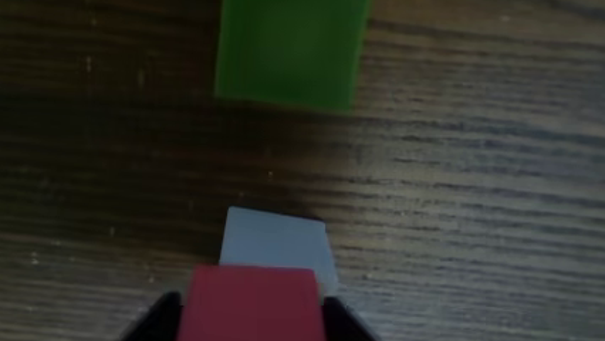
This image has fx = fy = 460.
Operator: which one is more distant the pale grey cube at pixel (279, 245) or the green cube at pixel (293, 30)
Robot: the pale grey cube
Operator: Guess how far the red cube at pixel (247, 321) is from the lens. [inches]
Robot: about 3.2 inches
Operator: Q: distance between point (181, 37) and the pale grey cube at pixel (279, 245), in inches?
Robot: about 2.2 inches
